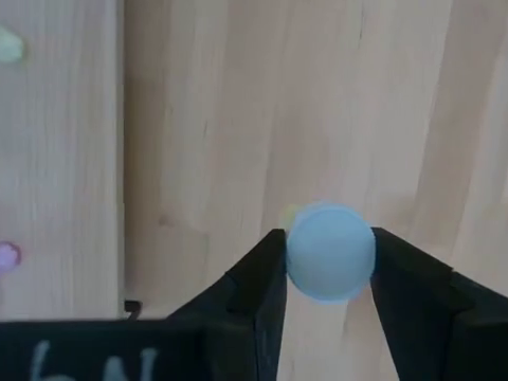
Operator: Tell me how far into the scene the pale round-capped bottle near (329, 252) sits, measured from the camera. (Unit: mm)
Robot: Approx. 90 mm.
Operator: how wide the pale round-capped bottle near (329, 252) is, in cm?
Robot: Approx. 2.4 cm.
